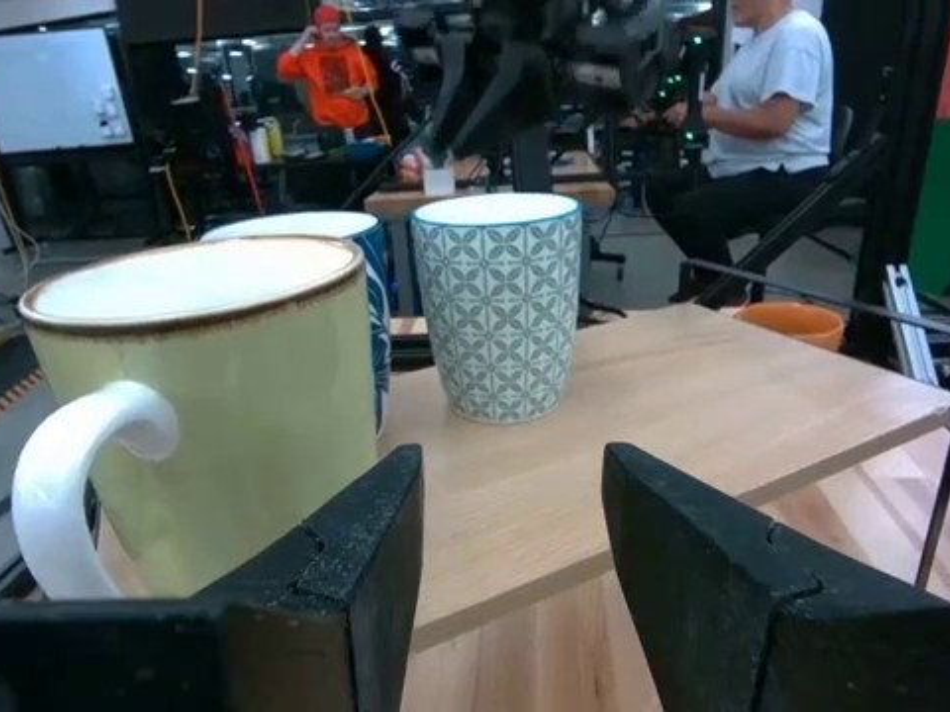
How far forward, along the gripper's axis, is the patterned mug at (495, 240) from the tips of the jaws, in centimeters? 19.4cm
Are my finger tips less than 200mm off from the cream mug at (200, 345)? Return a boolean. True
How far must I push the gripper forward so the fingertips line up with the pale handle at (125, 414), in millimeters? 34mm
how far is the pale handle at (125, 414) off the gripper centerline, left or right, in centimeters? 8.4cm to the left
